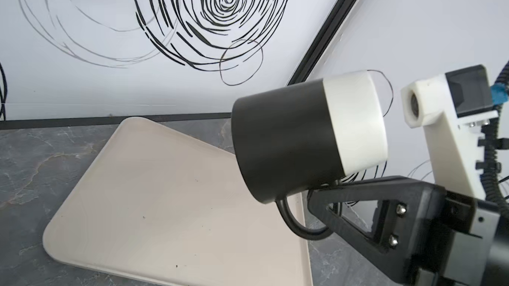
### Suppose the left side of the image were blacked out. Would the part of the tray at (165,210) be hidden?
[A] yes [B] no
[A] yes

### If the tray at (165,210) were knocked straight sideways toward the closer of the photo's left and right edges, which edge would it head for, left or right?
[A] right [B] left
[B] left

